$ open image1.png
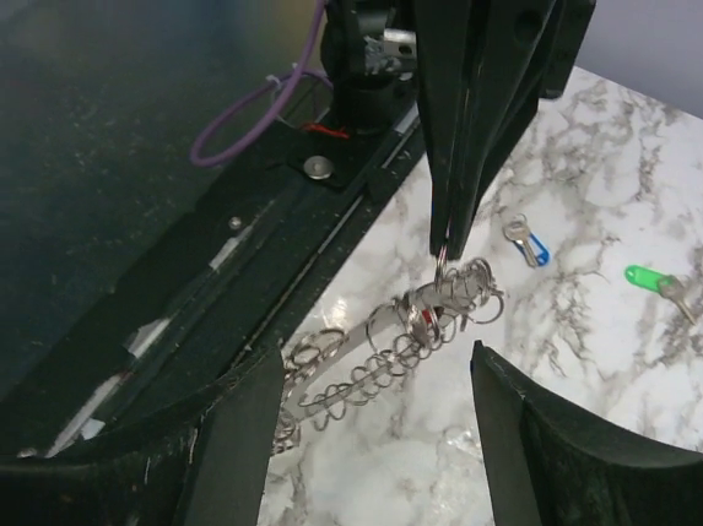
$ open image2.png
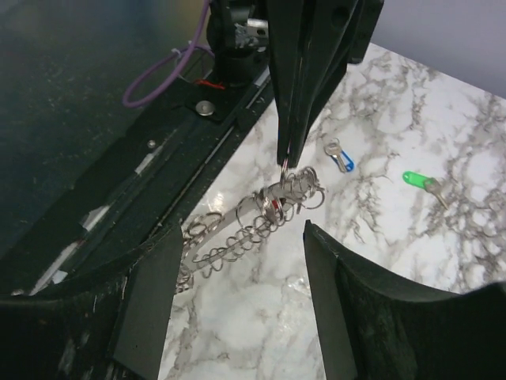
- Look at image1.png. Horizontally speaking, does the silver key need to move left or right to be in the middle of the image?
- Left
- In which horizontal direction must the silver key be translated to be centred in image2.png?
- Left
